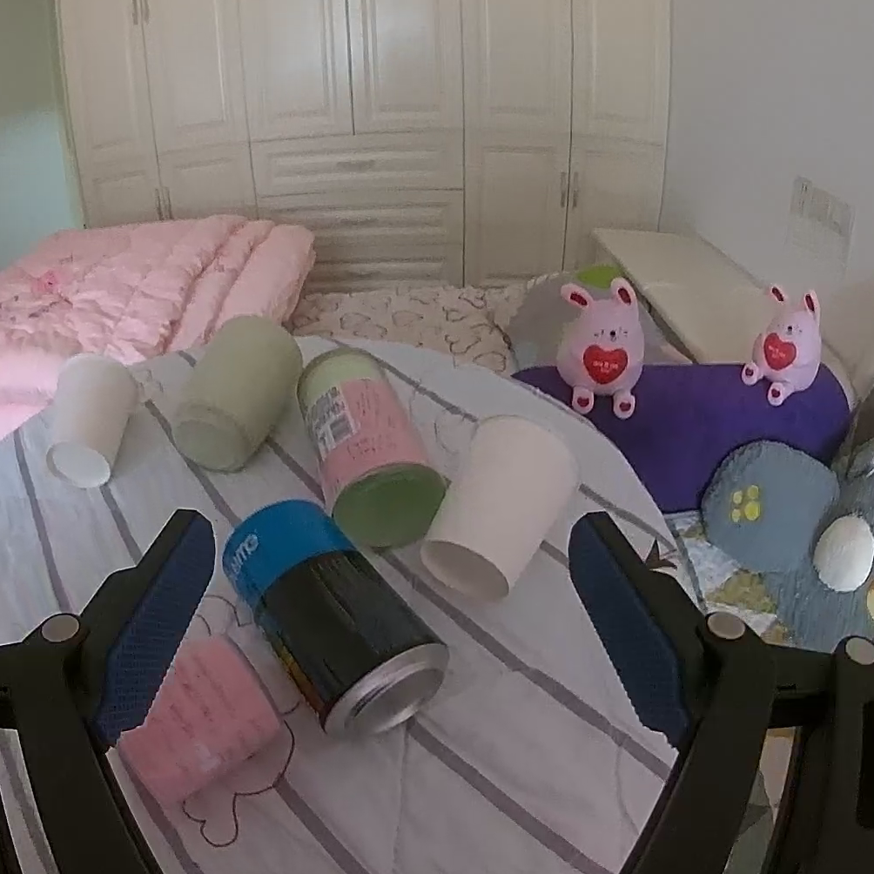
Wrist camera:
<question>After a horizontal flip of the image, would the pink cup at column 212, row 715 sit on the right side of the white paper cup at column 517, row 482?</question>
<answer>Yes</answer>
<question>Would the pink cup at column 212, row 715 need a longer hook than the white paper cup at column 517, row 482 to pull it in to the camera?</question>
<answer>No</answer>
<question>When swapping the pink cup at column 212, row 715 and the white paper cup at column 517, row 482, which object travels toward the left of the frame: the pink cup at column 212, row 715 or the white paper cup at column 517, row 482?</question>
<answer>The white paper cup</answer>
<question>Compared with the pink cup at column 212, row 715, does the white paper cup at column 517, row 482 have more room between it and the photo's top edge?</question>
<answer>No</answer>
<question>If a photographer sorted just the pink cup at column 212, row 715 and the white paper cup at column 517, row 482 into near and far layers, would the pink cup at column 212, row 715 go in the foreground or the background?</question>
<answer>The foreground</answer>
